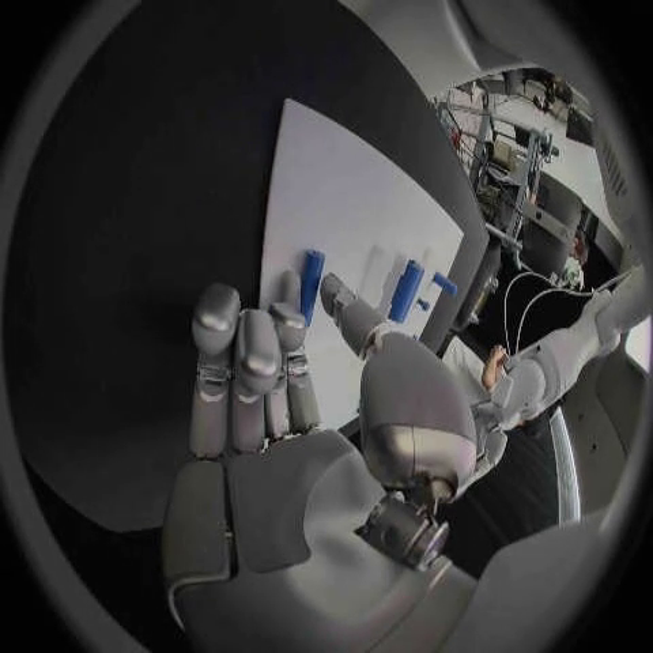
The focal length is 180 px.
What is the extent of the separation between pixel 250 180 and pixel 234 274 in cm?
4.8

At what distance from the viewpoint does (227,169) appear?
0.251 feet

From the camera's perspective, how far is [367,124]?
98 mm

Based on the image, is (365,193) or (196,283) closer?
(196,283)

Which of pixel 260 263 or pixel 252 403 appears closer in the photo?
pixel 252 403

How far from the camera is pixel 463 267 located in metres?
0.383

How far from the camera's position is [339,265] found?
0.490 ft

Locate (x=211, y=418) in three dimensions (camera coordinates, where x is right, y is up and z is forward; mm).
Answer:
(-53, -35, 73)

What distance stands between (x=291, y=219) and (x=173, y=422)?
0.587 ft

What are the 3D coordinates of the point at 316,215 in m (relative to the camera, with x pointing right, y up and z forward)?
(-0.004, 0.060, 0.115)

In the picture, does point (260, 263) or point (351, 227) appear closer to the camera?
point (260, 263)

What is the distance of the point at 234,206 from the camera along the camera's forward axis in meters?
0.089

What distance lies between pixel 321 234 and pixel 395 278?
119mm

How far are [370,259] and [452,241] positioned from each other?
0.219m

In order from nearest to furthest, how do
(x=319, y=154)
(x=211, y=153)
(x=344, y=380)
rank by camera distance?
(x=211, y=153) < (x=319, y=154) < (x=344, y=380)

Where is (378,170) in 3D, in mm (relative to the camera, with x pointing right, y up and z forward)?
(45, 100, 122)

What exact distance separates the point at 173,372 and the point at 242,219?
10.6 centimetres

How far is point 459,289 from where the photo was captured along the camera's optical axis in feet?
1.457

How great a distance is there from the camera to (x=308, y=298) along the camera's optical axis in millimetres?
135

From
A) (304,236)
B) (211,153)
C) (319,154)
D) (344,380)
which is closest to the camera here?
(211,153)

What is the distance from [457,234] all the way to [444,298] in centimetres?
15.4

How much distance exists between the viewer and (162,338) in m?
0.096

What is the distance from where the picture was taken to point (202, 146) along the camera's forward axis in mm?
63
